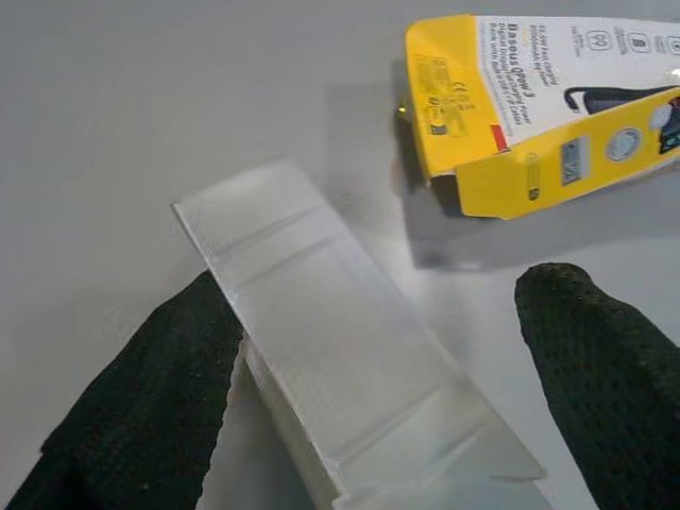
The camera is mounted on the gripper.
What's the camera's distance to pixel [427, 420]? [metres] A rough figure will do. 0.09
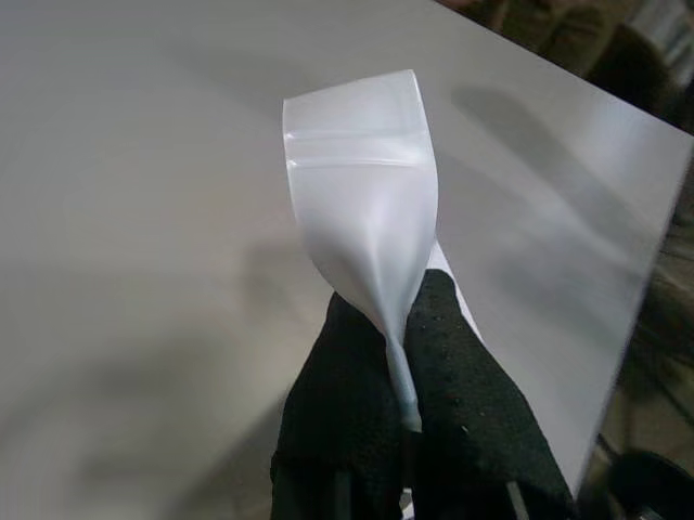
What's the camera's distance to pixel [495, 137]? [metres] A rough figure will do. 0.42
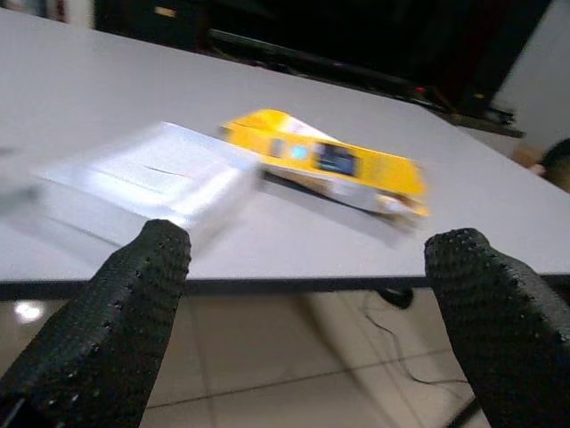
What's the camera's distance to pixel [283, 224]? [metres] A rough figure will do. 0.31
